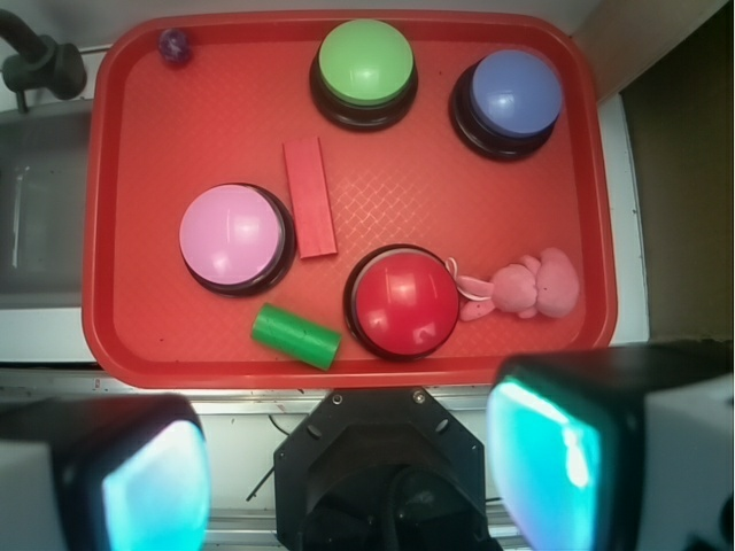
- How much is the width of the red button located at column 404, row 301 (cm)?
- Approx. 8.4cm
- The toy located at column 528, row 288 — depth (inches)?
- Approx. 10.8in
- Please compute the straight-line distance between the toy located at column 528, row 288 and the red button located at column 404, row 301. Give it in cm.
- Approx. 9.5cm
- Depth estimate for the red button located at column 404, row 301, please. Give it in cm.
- Approx. 26.3cm
